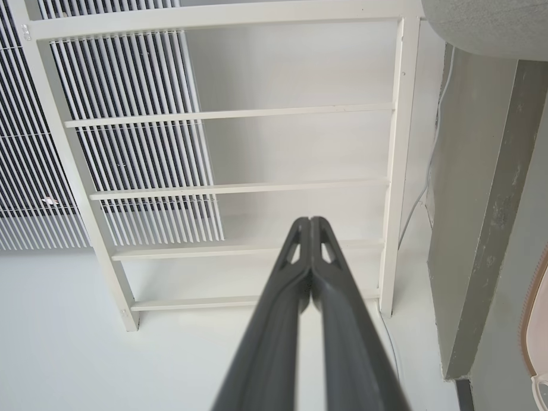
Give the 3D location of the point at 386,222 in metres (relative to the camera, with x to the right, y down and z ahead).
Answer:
(0.319, 0.049, 0.798)

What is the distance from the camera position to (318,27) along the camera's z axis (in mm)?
812

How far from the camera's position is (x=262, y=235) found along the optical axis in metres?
1.059

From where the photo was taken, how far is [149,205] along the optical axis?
894mm

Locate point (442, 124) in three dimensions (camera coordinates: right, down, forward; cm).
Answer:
(49.0, -23.7, 79.5)

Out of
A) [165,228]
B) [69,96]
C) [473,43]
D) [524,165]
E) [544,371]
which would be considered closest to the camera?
[473,43]

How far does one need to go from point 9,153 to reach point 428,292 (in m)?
1.425

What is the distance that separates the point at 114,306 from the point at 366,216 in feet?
3.050

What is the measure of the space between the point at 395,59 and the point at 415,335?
813 millimetres

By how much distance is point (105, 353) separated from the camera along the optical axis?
987mm

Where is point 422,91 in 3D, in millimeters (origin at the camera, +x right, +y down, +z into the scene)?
(446, -343, 830)

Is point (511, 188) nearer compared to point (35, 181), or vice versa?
point (511, 188)

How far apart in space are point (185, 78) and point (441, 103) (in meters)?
0.706

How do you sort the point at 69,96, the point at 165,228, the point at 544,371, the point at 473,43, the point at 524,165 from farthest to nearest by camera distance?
the point at 165,228
the point at 69,96
the point at 524,165
the point at 544,371
the point at 473,43

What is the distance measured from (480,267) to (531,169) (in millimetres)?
261

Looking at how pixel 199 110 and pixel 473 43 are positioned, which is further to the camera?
pixel 199 110

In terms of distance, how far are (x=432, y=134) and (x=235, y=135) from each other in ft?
2.087

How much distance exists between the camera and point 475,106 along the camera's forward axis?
627mm

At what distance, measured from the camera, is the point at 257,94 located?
0.909 m

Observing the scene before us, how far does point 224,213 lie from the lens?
1.074 m

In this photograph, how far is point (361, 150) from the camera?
0.955 m

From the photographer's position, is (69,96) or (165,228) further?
(165,228)

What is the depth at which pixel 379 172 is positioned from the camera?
979mm
